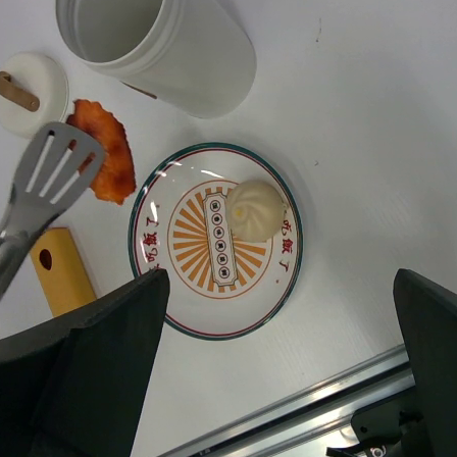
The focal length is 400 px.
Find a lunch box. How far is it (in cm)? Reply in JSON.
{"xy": [173, 45], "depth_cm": 29.7}
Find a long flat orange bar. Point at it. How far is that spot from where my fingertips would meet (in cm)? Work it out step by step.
Where the fingertips would meet: pixel (279, 279), depth ≈ 14.9 cm
Long flat orange bar: pixel (61, 269), depth ≈ 46.5 cm
Ahead = object depth - fingertip depth = 46.5 - 14.9 = 31.6 cm
Right of the fingertips ≈ -26.0 cm
Down from the fingertips ≈ 3.0 cm
Straight-line distance = √(ahead² + right² + down²) = √(31.6² + (-26.0)² + 3.0²) = 41.0 cm
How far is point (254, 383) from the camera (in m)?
0.41
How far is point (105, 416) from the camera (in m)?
0.10
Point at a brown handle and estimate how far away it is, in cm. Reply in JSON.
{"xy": [24, 97], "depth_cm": 47.9}
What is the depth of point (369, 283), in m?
0.38
